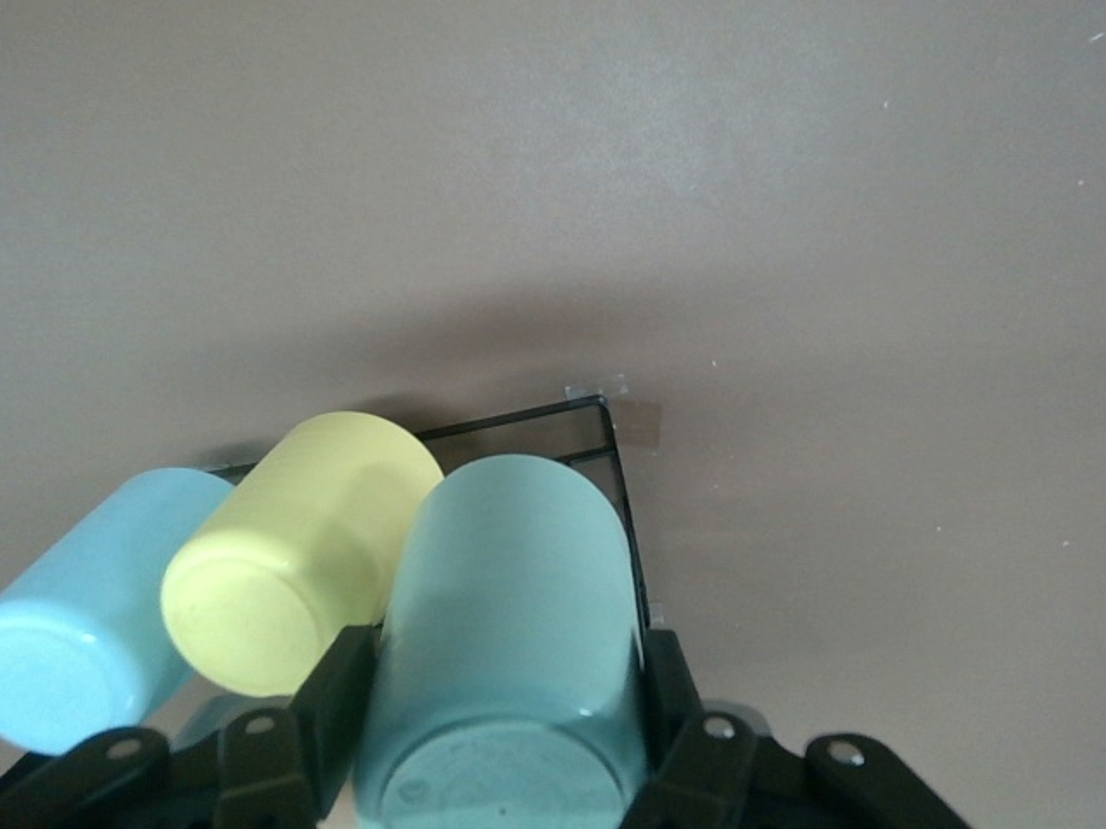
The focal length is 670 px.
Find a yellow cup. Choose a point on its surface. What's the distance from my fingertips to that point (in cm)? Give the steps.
Where the fingertips would meet: pixel (513, 660), depth ≈ 16.4 cm
Yellow cup: pixel (289, 565), depth ≈ 19.3 cm
Forward = object depth − fingertip depth = 19.3 − 16.4 = 2.9 cm
Right of the fingertips ≈ -6.7 cm
Down from the fingertips ≈ -1.7 cm
Distance = √(forward² + right² + down²) = √(2.9² + (-6.7)² + (-1.7)²) = 7.5 cm
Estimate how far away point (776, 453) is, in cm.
34.1
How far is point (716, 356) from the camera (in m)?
0.327
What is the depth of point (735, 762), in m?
0.104
